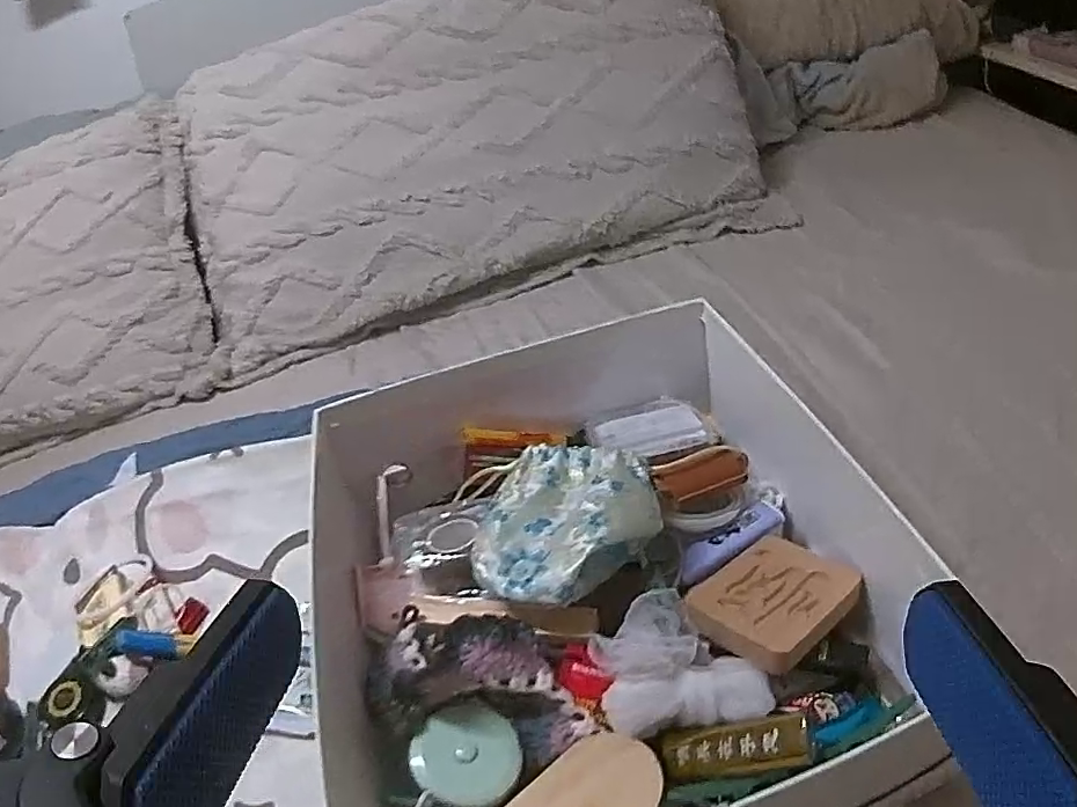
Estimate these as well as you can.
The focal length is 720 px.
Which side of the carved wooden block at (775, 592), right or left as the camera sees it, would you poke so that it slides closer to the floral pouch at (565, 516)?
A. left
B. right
B
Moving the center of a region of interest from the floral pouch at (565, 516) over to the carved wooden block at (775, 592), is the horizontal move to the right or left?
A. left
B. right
B
